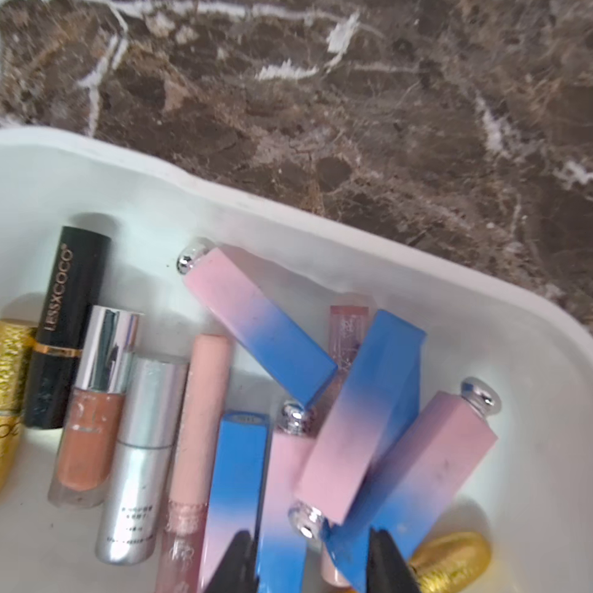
Operator: Relative to my gripper, is the lipstick at (77, 267) on the left or the right?
A) left
B) right
Robot: A)
Operator: how far forward along the gripper's pointing direction is the lipstick at (77, 267) relative to the finger tips
A) 54 mm
B) 93 mm
Robot: B)
